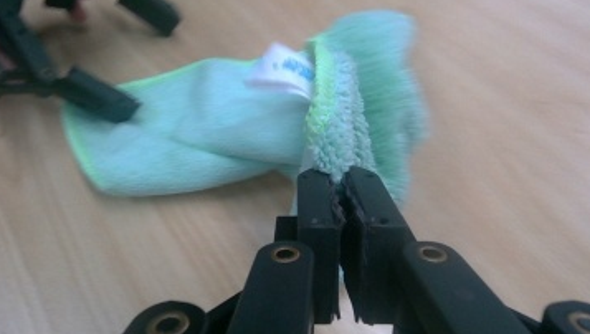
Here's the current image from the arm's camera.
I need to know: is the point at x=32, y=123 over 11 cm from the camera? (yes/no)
yes
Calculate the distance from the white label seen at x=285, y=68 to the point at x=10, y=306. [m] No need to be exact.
around 0.17 m
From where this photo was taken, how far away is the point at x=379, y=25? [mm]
around 189 mm
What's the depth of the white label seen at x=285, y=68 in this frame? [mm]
around 184 mm
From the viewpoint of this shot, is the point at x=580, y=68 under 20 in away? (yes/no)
yes
